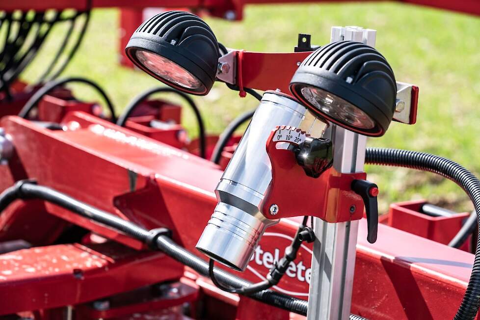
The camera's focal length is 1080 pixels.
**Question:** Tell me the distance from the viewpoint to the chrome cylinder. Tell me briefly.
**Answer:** Estimated at 1.25 m.

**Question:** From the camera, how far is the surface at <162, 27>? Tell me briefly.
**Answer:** Maybe 1.29 m.

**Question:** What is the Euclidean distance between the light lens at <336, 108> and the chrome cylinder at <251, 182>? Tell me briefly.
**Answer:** roughly 0.13 m

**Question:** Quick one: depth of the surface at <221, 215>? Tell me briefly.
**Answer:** Around 1.26 m.

